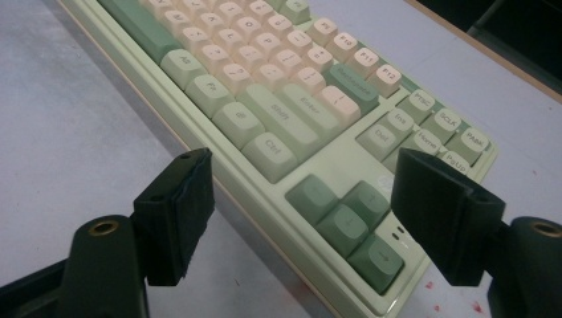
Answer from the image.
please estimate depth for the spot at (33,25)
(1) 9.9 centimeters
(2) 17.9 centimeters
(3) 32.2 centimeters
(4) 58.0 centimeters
(2) 17.9 centimeters

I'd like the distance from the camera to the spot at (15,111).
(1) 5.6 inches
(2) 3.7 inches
(1) 5.6 inches

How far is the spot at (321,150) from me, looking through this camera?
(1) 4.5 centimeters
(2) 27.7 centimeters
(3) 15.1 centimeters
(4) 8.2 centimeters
(3) 15.1 centimeters

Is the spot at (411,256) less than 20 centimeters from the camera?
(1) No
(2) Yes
(2) Yes

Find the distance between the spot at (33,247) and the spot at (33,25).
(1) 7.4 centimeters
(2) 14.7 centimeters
(2) 14.7 centimeters

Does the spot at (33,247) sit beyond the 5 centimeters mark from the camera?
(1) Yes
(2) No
(1) Yes

